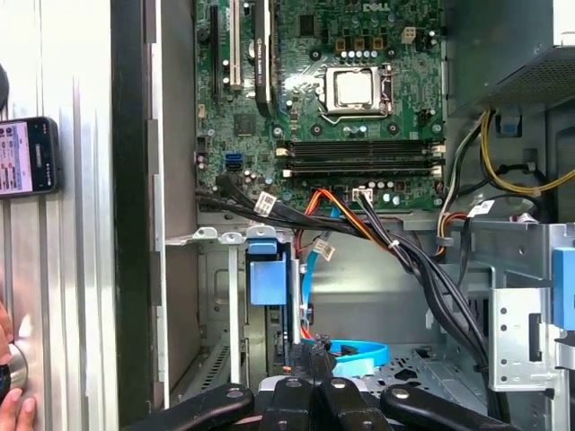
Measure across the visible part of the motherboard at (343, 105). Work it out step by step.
Real size: about 24.3 cm
Opposite edges: (197, 105), (441, 105)
Size in the image = 441 - 197 = 244 px
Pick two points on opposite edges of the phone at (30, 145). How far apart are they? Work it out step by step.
Real size: about 8.0 cm
Opposite edges: (30, 118), (30, 195)
Size in the image = 195 - 118 = 77 px
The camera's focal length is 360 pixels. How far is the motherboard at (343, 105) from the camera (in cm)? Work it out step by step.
Distance from the camera = focal length * real size / size in the image = 360 * 24.3 / 244 = 35.9 cm
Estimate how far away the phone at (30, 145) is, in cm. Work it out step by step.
Distance from the camera = focal length * real size / size in the image = 360 * 8.0 / 77 = 37.4 cm
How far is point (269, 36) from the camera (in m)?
0.284
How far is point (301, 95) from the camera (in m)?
0.353
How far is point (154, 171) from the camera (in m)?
0.204
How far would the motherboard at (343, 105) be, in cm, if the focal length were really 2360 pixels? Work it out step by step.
Distance from the camera = focal length * real size / size in the image = 2360 * 24.3 / 244 = 235.0 cm
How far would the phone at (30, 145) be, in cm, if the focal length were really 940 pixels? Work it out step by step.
Distance from the camera = focal length * real size / size in the image = 940 * 8.0 / 77 = 97.7 cm
